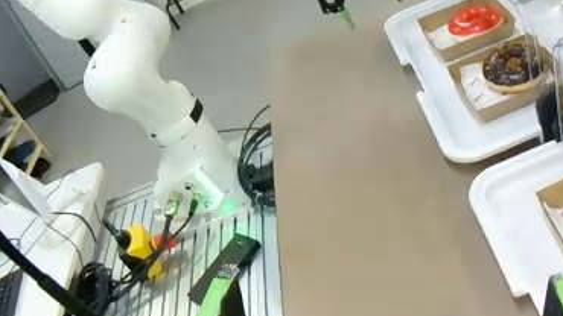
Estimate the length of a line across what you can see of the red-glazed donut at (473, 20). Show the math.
Physical size ≈ 9.1 cm
Edges: (449, 26), (501, 13)
Size in the image = √((501 - 449)² + (26 - 13)²) = 54 px
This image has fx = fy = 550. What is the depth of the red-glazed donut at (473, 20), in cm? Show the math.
Depth = focal length × physical size / size in the image = 550 × 9.1 / 54 = 92.7 cm
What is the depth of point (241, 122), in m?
2.67
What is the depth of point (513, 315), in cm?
52.7
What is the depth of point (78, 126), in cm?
349.8
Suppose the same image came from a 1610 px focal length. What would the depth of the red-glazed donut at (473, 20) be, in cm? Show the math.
Depth = focal length × physical size / size in the image = 1610 × 9.1 / 54 = 271.3 cm
